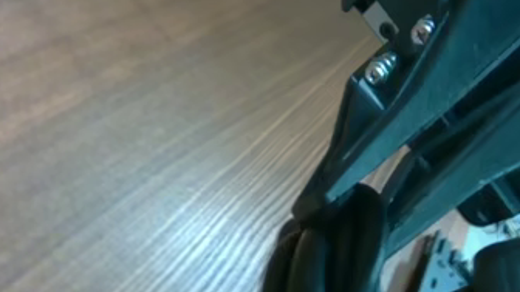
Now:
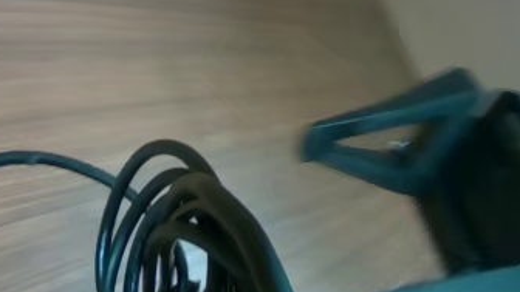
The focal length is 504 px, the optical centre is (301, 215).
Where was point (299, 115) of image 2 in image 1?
[200, 19]
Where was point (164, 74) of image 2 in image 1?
[25, 19]
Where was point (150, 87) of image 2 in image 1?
[12, 37]
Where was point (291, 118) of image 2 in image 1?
[192, 25]
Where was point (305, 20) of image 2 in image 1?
out of view
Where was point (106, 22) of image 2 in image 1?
out of view
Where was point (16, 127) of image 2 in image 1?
out of view
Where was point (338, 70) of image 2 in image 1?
out of view
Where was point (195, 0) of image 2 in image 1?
out of view
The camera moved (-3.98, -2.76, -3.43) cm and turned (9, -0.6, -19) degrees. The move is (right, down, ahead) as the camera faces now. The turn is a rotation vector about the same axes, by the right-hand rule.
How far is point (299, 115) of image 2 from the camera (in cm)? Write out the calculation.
Same point in image 1: (200, 19)
Lens distortion: small
Corrected for the turn = (200, 19) rotated by (-9, 0.6, 19) degrees = (263, 85)
Parallax in x = 263 - 299 = -36 px
Pixels from centre = 263 - 301 = -38 px
Depth = (focal length * move right - pixels from centre * move ahead) / parallax = (504 * (-3.98) - (-38) * (-3.43)) / (-36) = (-2005.92 - 130.34) / (-36) = -2136.26 / (-36) = 59.3 cm
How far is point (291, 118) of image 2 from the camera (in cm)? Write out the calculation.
Same point in image 1: (192, 25)
Lens distortion: small
Corrected for the turn = (192, 25) rotated by (-9, 0.6, 19) degrees = (254, 87)
Parallax in x = 254 - 291 = -37 px
Pixels from centre = 254 - 301 = -47 px
Depth = (focal length * move right - pixels from centre * move ahead) / parallax = (504 * (-3.98) - (-47) * (-3.43)) / (-37) = (-2005.92 - 161.21) / (-37) = -2167.13 / (-37) = 58.6 cm
